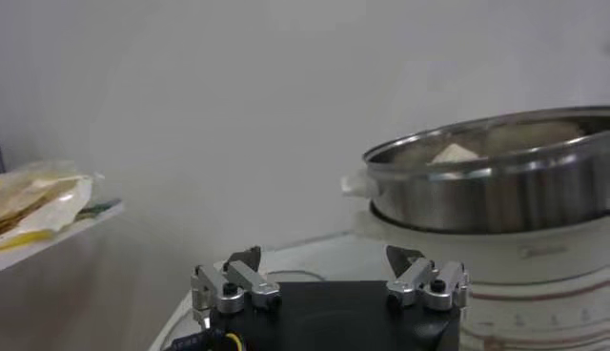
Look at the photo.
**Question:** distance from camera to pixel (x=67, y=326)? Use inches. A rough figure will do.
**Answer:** 32 in.

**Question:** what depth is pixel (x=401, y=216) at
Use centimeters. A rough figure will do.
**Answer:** 36 cm.

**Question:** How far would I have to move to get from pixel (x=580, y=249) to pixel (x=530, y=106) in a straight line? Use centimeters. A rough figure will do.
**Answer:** 53 cm.

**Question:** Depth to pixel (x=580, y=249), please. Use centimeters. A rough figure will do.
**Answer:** 28 cm.

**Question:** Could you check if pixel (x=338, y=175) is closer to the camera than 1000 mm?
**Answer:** Yes.

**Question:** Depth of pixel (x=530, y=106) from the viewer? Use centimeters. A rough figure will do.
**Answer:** 69 cm.

